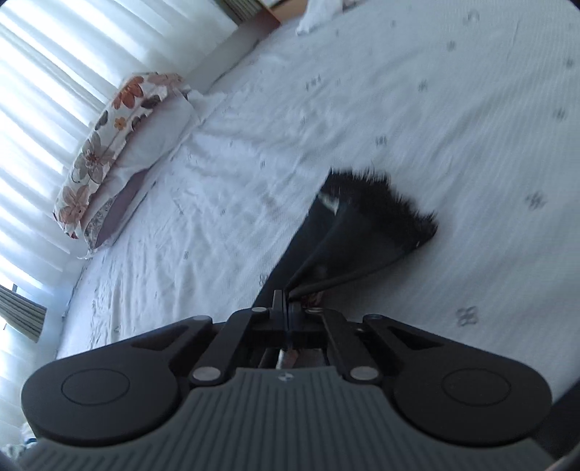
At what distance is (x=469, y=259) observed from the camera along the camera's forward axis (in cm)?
12.9

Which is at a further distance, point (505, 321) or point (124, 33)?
point (124, 33)

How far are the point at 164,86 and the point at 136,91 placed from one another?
101mm

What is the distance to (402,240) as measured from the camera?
0.468 feet

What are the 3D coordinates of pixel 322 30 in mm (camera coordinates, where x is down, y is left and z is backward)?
(-491, -88, -534)

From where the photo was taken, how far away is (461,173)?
0.514ft

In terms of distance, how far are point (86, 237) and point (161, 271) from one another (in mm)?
660

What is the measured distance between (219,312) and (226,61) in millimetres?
1379

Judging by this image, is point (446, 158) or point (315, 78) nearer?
point (446, 158)

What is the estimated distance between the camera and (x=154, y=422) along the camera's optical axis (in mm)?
38

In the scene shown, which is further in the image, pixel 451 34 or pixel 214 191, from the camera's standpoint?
pixel 214 191

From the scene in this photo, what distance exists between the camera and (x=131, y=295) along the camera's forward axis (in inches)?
18.20

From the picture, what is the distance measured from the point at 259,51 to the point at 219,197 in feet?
3.121

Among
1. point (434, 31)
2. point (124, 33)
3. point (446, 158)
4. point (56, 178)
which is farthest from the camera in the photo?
point (56, 178)

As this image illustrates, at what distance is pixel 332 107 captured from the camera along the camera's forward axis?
0.314 metres

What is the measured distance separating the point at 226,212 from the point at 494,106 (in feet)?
1.072

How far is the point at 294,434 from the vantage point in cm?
3.9

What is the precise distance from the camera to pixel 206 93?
1217 millimetres

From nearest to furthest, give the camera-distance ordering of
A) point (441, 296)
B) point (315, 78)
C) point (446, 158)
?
point (441, 296) < point (446, 158) < point (315, 78)

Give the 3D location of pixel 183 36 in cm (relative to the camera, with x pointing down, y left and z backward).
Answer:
(-98.1, 52.3, -104.1)

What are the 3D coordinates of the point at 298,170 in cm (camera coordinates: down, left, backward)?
(-6.5, -1.2, -29.1)

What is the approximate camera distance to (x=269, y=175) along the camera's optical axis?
1.070ft

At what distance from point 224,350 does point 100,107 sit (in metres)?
1.415
